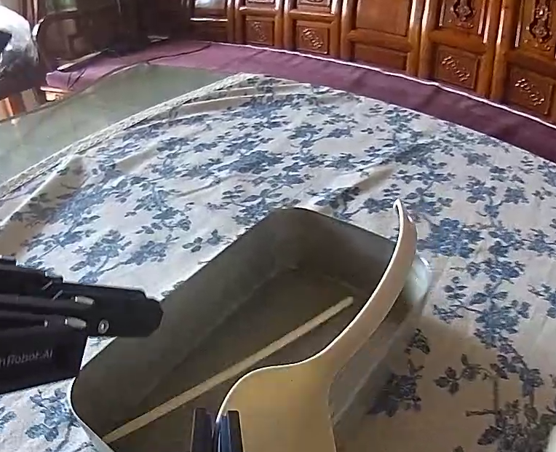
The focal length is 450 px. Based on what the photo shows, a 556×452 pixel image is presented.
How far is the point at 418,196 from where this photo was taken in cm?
44.2

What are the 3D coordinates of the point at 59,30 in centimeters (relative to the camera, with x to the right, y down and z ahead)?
(-80.0, -80.3, 148.5)

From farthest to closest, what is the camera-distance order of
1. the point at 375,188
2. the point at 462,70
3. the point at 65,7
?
the point at 65,7, the point at 462,70, the point at 375,188

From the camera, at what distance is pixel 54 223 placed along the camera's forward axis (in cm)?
41.8

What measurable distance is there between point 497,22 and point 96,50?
1409 mm

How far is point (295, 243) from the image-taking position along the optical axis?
32.9 centimetres

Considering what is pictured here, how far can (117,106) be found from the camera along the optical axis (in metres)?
0.70

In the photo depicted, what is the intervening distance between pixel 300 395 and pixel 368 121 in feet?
1.68

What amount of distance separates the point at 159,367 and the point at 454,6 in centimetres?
124.3

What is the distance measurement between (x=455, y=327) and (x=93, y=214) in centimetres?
34.8

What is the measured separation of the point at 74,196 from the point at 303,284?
0.932 ft

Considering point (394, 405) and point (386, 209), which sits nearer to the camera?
point (394, 405)

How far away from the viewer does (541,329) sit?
294mm

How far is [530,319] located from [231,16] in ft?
5.11

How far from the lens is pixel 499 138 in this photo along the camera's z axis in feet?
2.82

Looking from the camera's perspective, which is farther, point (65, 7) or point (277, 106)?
point (65, 7)

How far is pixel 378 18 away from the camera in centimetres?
123.9

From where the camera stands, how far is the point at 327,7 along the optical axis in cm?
133.0

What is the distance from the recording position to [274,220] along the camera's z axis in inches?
12.39

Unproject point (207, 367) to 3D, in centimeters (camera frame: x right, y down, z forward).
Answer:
(-4.4, 8.9, 26.9)

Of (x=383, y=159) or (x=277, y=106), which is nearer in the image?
(x=383, y=159)

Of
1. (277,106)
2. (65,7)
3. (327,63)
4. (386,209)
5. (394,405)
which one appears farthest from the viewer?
(65,7)

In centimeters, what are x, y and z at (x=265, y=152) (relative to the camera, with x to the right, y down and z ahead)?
(-1.3, -8.6, 51.9)
